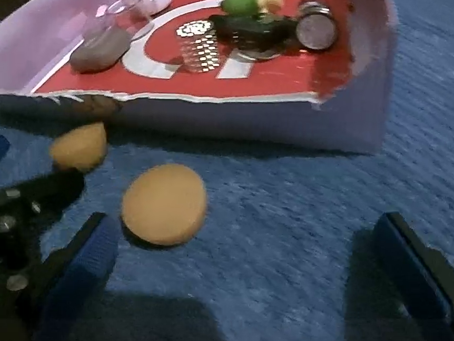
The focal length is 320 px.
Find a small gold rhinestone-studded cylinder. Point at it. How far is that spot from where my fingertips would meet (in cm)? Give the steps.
Where the fingertips would meet: pixel (246, 213), depth ≈ 12.9 cm
Small gold rhinestone-studded cylinder: pixel (197, 37), depth ≈ 20.3 cm
Forward = object depth - fingertip depth = 20.3 - 12.9 = 7.4 cm
Right of the fingertips ≈ -3.1 cm
Down from the fingertips ≈ -9.2 cm
Straight-line distance = sqrt(forward^2 + right^2 + down^2) = sqrt(7.4^2 + (-3.1)^2 + (-9.2)^2) = 12.2 cm
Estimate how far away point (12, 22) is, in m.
0.248
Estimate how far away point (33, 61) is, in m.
0.277
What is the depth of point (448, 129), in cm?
14.8
